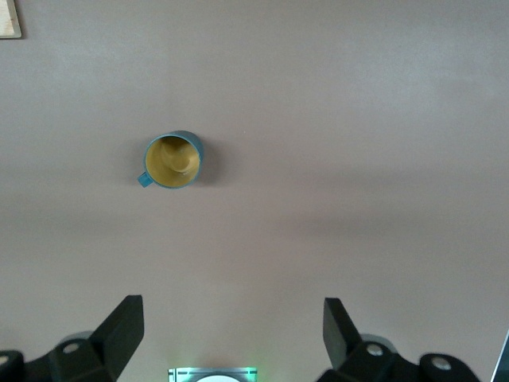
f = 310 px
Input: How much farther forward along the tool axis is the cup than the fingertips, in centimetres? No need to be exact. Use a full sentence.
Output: Along the gripper's pointing direction, the cup lies ahead of the fingertips by 39 cm.
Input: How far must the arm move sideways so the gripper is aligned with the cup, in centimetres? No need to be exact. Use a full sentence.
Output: I need to move sideways to line up with the cup, and the move is 13 cm left.
